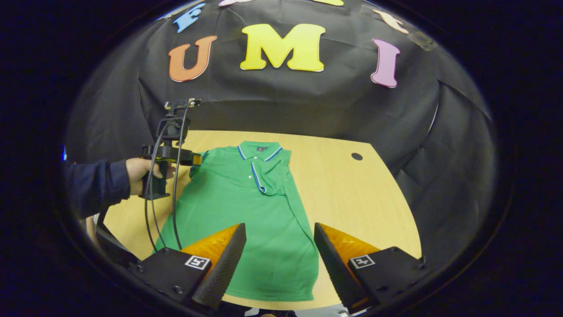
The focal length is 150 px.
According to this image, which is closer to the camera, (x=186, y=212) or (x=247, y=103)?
(x=186, y=212)

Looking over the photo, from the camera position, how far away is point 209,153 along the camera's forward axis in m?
0.548

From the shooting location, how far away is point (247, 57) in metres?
0.460

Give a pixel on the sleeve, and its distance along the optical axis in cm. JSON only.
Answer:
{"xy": [205, 162], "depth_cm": 50.2}

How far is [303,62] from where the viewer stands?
18.18 inches

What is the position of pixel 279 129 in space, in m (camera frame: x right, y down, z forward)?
(-0.011, -0.160, 0.702)

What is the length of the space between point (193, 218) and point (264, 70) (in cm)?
65.4

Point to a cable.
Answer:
[146,209]

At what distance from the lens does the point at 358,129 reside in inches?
25.08

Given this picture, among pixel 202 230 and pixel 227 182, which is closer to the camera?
pixel 202 230

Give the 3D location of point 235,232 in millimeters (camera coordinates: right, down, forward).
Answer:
(-43, 78, 113)

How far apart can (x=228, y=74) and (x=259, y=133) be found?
37.1 cm

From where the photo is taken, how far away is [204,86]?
542 mm

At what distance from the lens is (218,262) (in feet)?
0.210

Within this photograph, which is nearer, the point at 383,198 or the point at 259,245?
the point at 259,245

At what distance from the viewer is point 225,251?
81 mm

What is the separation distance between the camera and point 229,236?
0.348 ft

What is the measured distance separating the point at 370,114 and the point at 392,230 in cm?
56.2

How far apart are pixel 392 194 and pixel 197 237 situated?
615 millimetres
